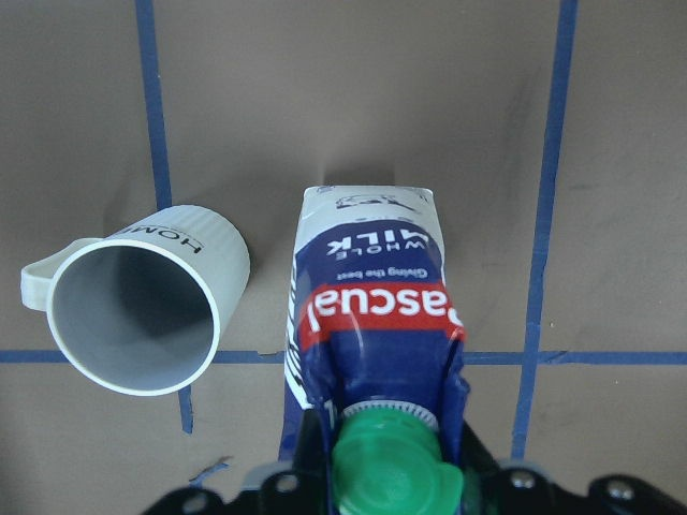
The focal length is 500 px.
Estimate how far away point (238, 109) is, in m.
0.300
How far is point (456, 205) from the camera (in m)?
0.314
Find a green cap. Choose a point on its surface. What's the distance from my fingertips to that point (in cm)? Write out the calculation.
Where the fingertips would meet: at (383, 440), depth ≈ 16.0 cm
Green cap: at (386, 472), depth ≈ 12.5 cm
Forward = object depth - fingertip depth = 12.5 - 16.0 = -3.5 cm
Right of the fingertips ≈ -0.1 cm
Down from the fingertips ≈ -0.5 cm
Straight-line distance = sqrt(forward^2 + right^2 + down^2) = sqrt((-3.5)^2 + (-0.1)^2 + (-0.5)^2) = 3.5 cm
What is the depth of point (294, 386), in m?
0.194
